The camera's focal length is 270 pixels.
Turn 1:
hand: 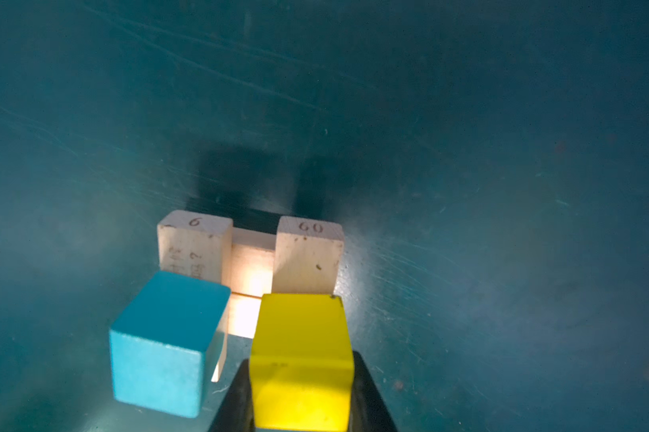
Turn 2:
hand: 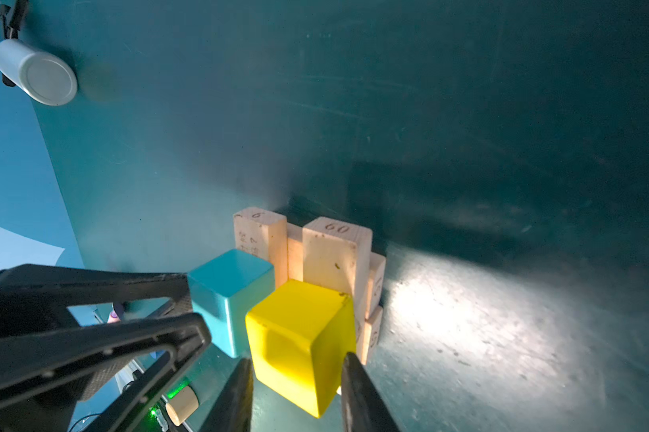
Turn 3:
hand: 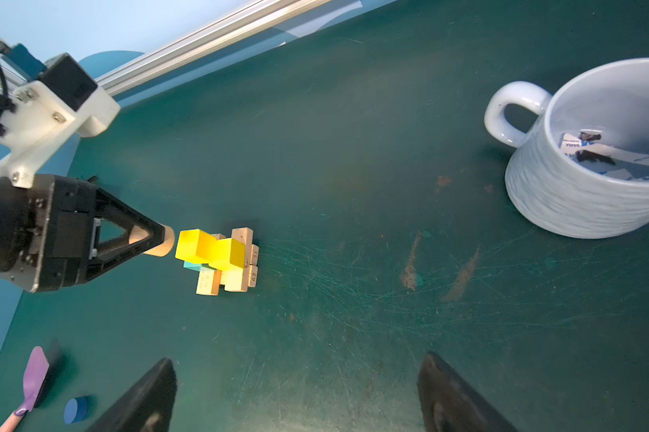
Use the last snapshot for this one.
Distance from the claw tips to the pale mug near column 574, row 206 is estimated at 0.24m.
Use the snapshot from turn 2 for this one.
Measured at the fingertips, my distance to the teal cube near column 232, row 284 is 0.04m.
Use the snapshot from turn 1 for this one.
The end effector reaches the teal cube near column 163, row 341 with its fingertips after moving 0.04m to the left, 0.02m up and 0.01m back.
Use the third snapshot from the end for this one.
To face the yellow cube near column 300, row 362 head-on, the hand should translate 0.00m to the right and 0.02m up.
